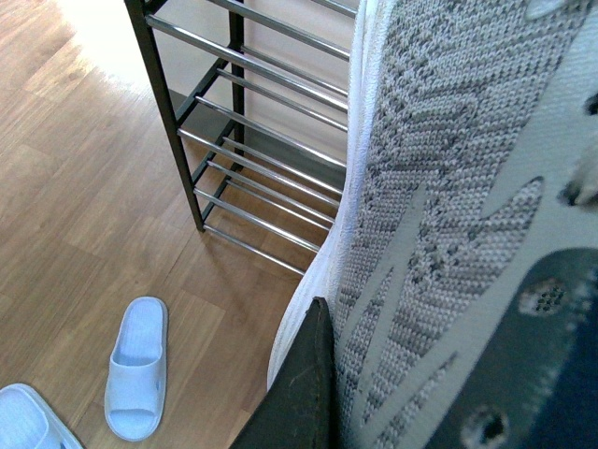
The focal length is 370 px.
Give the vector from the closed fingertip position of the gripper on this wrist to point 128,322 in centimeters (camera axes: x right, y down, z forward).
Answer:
(-29.7, 13.7, 52.8)

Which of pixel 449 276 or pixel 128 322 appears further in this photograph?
pixel 128 322

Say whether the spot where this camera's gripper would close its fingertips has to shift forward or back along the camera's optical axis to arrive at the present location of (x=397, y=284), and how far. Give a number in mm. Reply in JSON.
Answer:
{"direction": "back", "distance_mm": 31}

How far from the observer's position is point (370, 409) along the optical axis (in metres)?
0.063

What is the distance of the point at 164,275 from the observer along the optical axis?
2.221 ft

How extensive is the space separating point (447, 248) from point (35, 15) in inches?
46.86

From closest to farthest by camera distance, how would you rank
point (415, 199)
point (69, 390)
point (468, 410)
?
point (468, 410), point (415, 199), point (69, 390)

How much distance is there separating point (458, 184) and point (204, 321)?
640 millimetres

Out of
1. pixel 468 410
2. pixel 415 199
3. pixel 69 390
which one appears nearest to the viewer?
pixel 468 410

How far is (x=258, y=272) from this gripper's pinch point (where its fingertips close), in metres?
0.611

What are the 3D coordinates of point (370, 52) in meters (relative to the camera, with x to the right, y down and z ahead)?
(0.019, -0.047, 0.100)

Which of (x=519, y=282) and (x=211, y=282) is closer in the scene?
(x=519, y=282)

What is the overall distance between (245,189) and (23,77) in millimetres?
571

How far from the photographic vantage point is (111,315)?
2.083 ft

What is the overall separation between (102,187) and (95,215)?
62 mm

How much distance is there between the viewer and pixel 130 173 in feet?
2.476

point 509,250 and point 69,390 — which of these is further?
point 69,390

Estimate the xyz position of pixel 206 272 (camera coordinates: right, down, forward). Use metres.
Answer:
(-0.171, 0.081, 0.690)

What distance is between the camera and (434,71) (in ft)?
0.260

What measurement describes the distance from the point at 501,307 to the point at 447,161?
0.097 feet

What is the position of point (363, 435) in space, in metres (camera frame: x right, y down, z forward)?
(0.011, 0.036, 0.064)

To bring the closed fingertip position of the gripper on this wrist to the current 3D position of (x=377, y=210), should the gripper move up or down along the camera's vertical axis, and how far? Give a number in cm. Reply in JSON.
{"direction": "up", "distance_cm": 2.6}

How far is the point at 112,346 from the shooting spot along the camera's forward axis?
2.016ft

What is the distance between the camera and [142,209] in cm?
72.6

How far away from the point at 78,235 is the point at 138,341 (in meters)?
0.238

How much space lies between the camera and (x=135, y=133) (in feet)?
2.616

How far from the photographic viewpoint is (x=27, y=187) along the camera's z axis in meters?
0.715
